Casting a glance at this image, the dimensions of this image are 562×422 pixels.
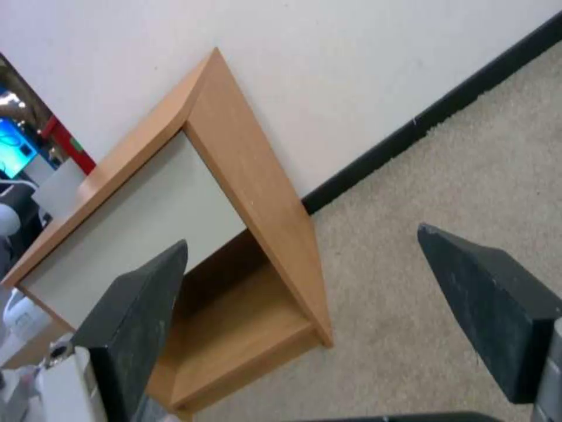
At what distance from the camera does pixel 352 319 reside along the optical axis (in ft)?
2.00

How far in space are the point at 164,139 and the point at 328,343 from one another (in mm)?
432

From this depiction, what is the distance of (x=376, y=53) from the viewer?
68.6 centimetres

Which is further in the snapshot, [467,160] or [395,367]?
[467,160]

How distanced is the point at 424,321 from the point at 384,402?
0.437ft

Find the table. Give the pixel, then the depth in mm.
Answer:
(234, 176), 451 mm

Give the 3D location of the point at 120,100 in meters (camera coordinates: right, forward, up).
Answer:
(-0.388, 0.688, 0.204)

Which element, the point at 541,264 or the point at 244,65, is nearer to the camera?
the point at 541,264

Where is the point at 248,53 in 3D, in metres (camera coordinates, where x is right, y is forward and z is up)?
(-0.077, 0.664, 0.278)

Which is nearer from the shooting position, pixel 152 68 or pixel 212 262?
pixel 152 68

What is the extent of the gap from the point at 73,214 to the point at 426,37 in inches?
30.29

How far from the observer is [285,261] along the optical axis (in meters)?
0.52

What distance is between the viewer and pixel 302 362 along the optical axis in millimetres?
613

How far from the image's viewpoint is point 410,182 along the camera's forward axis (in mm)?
737

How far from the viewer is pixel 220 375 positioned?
62.9cm

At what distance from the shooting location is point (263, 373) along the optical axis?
0.65m

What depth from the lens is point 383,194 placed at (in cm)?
76.6

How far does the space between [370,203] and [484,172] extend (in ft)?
0.85
